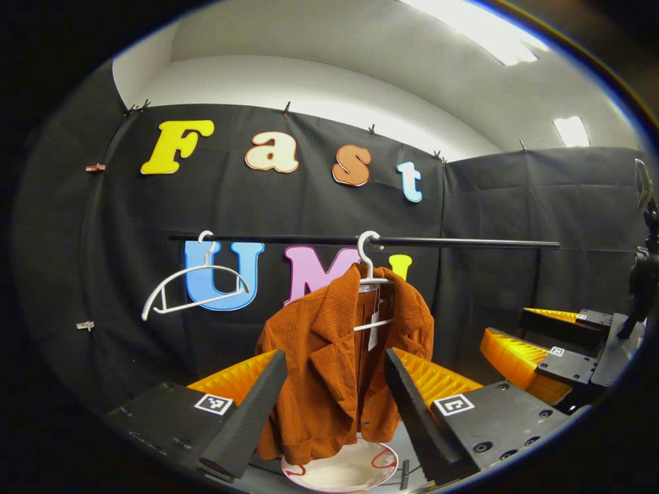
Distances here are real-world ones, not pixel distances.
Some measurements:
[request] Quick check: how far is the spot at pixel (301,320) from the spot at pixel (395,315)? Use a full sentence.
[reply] The distance separating the spot at pixel (301,320) and the spot at pixel (395,315) is roughly 18.4 cm.
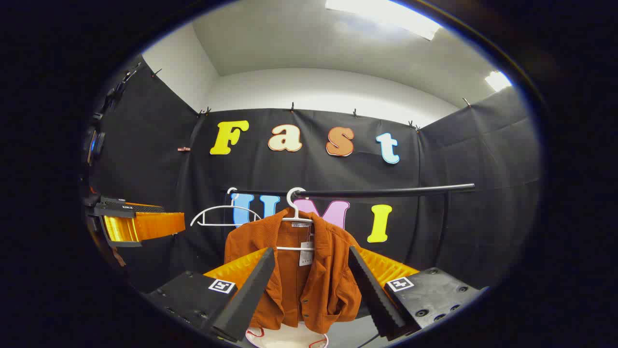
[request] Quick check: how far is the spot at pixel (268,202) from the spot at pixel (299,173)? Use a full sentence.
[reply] The distance separating the spot at pixel (268,202) and the spot at pixel (299,173) is roughly 27.9 cm.
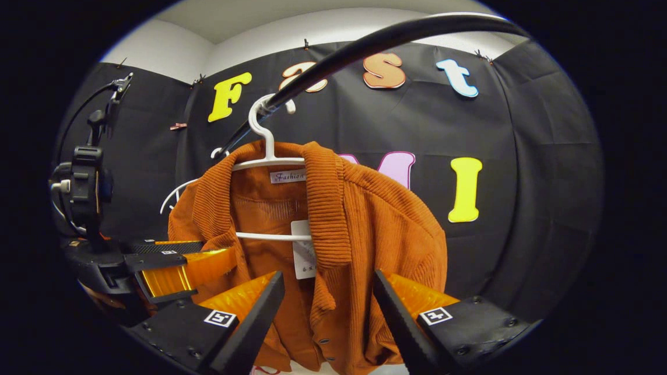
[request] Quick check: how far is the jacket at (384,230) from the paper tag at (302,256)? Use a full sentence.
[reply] The distance separating the jacket at (384,230) and the paper tag at (302,256) is roughly 10.7 cm.
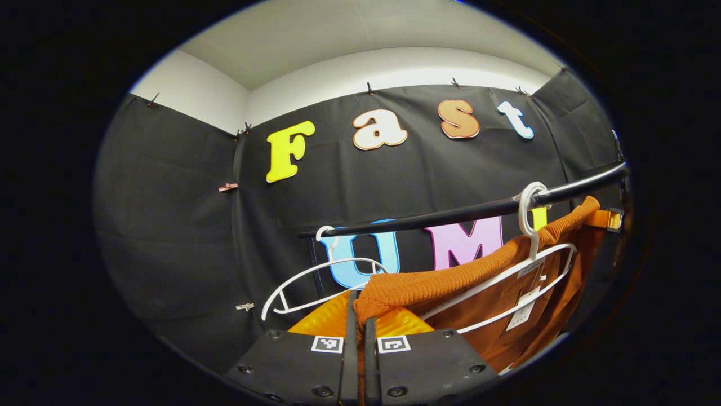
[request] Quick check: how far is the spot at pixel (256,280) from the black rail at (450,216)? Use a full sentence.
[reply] The distance separating the spot at pixel (256,280) and the black rail at (450,216) is roughly 90.9 cm.
